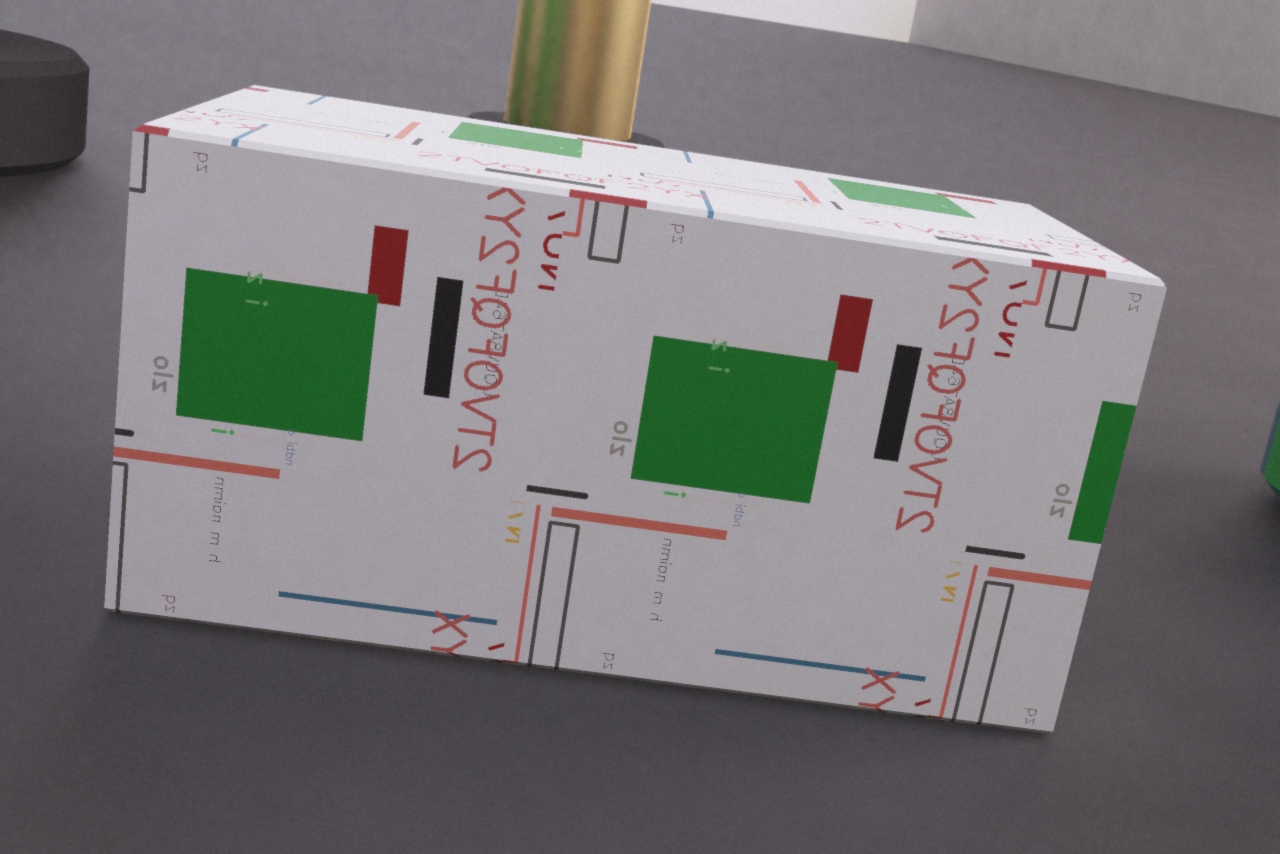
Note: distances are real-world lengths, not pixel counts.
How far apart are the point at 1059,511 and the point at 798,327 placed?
4.3 centimetres

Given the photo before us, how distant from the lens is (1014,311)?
7.54 inches

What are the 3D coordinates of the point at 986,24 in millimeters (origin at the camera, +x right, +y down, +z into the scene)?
(1002, -1164, 4446)

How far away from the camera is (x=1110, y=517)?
31.0 cm

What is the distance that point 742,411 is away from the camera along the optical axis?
0.195 meters

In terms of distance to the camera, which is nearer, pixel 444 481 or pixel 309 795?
pixel 309 795

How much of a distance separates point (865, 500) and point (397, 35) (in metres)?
1.271

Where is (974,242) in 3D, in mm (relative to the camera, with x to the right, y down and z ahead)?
(43, -24, 197)

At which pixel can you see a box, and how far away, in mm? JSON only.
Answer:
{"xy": [614, 408], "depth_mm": 194}

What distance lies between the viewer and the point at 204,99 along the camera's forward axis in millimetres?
731

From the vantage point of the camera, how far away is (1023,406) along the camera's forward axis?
0.640 ft

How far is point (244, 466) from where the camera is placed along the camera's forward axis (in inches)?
7.68

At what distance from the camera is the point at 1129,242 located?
75.4 centimetres

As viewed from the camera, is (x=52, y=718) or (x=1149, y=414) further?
(x=1149, y=414)

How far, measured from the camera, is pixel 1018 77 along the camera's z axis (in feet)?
10.186

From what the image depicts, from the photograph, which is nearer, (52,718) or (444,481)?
(52,718)

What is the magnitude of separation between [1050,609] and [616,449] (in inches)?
2.43

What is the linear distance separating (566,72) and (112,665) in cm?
34.4
